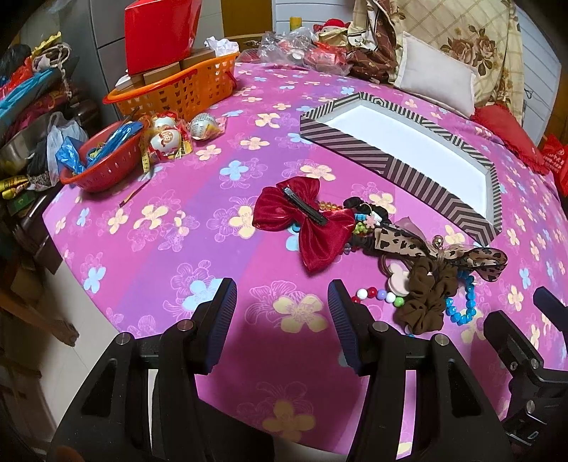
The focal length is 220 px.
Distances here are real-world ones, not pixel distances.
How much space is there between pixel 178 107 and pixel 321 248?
1.216ft

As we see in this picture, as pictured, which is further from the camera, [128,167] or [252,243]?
[128,167]

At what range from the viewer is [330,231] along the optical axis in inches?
7.03

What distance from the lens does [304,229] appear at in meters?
0.186

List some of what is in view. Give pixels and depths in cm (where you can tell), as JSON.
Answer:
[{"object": "red bow clip", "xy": [301, 222], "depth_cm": 19.4}, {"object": "orange basket", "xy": [177, 89], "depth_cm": 30.1}, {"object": "multicolour bead bracelet", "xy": [380, 295]}, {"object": "striped box", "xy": [408, 170], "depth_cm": 22.6}, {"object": "red bowl", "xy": [103, 167], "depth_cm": 21.9}, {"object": "leopard ribbon bow", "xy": [443, 250], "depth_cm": 16.9}]

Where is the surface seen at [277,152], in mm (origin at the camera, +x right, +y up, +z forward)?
(-5, 114, 298)

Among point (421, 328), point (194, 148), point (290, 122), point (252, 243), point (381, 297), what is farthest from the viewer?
point (290, 122)

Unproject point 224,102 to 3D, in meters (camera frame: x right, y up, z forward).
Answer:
(-0.133, 0.305, 0.438)

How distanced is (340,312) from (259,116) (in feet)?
1.171

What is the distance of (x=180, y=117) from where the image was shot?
0.349m

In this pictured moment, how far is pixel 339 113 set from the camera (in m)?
0.366

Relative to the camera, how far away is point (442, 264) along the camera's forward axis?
0.164 meters

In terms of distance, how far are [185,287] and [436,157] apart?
0.424 m

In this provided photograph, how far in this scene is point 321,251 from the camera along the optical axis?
0.567 ft

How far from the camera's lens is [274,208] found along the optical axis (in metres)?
0.210

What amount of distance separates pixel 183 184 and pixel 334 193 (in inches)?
7.65

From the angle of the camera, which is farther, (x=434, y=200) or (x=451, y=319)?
(x=434, y=200)

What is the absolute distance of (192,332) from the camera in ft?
0.240
